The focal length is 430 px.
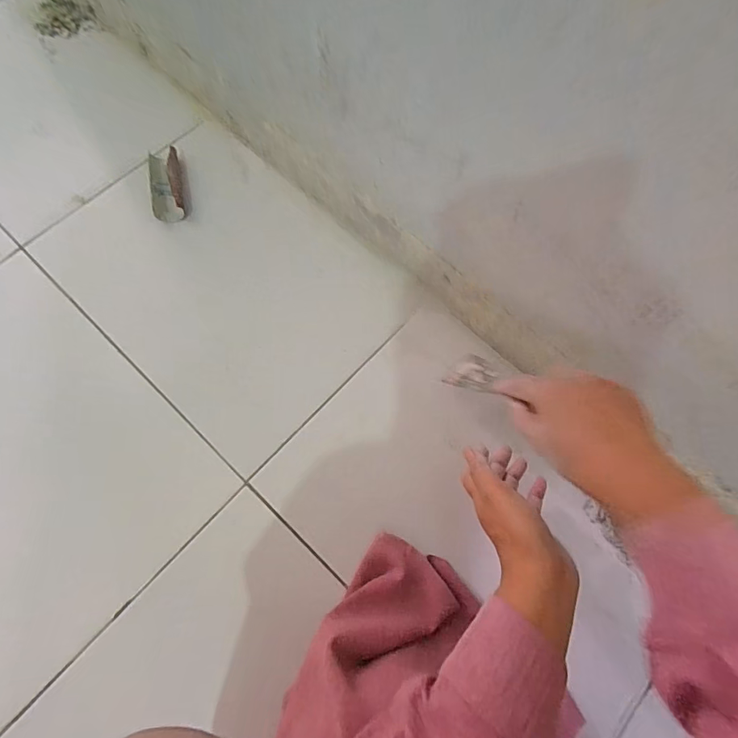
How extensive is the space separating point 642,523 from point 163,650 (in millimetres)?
421

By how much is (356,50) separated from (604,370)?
32.9cm

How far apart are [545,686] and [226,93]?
0.651 metres

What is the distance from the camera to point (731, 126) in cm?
18.7

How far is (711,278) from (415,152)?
0.229 m

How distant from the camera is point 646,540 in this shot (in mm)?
251

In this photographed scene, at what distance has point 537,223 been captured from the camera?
30.9cm

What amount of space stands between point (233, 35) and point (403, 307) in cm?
32.6

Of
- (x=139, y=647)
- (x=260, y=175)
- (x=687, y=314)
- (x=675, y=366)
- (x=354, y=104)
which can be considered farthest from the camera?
(x=260, y=175)

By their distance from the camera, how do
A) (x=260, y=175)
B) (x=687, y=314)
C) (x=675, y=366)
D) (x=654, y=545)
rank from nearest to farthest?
(x=654, y=545) < (x=687, y=314) < (x=675, y=366) < (x=260, y=175)

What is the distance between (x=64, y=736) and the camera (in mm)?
383

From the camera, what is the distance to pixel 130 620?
0.406 metres

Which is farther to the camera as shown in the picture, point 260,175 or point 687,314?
point 260,175

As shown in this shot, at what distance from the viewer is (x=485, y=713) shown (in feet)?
0.808

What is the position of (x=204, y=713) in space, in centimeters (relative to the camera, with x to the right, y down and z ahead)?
(-14.6, 30.7, 37.9)

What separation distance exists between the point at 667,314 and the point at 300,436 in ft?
1.112

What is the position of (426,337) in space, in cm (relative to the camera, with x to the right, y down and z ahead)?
(6.5, -3.6, 48.6)

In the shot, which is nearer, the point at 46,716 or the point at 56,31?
the point at 46,716

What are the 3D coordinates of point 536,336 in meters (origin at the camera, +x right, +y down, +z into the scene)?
(0.163, -0.032, 0.415)

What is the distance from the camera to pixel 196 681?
0.390m

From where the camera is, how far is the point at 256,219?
54.6 centimetres

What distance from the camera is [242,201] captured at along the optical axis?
548 mm

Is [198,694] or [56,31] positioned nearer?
[198,694]
